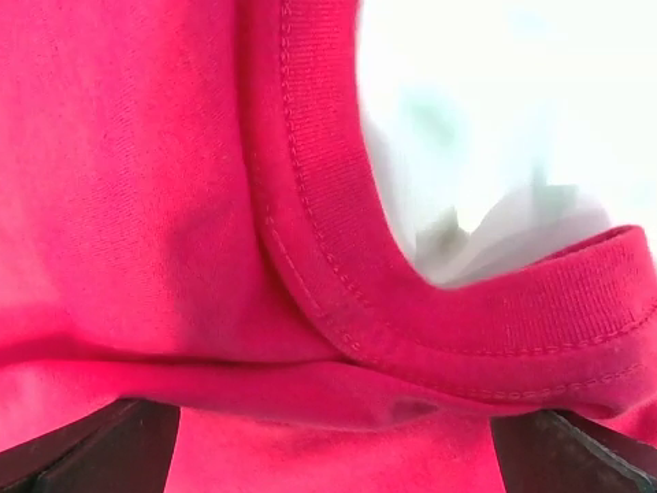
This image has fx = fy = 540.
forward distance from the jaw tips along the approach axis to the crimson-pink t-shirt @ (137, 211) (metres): 0.010
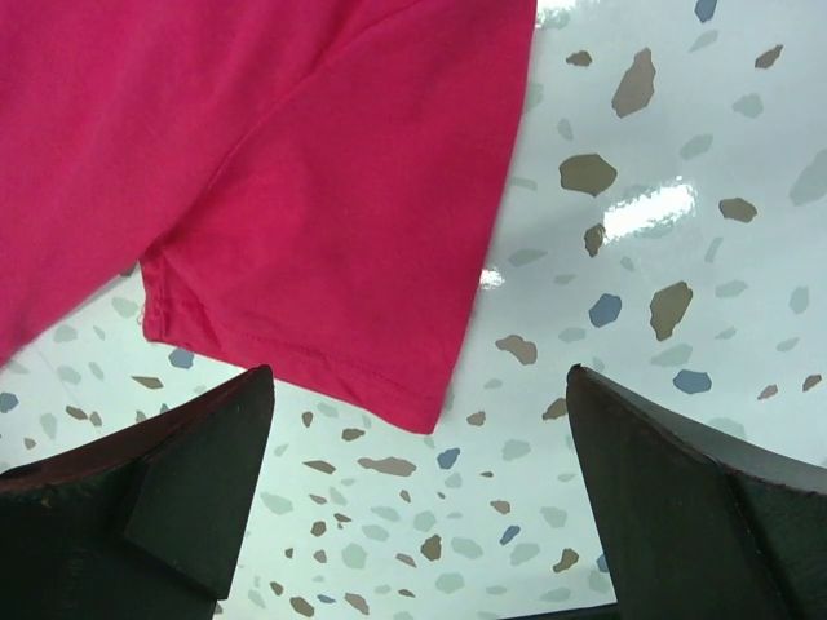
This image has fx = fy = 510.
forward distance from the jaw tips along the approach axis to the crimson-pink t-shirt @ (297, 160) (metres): 0.103
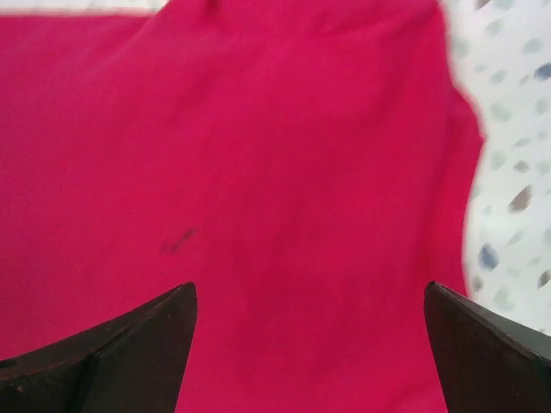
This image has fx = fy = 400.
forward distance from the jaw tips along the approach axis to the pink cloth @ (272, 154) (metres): 0.182
